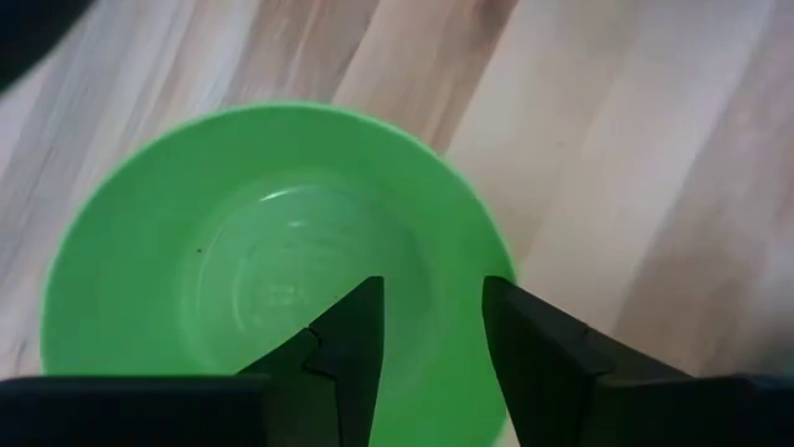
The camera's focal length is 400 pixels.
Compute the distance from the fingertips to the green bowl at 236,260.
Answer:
7.4 cm
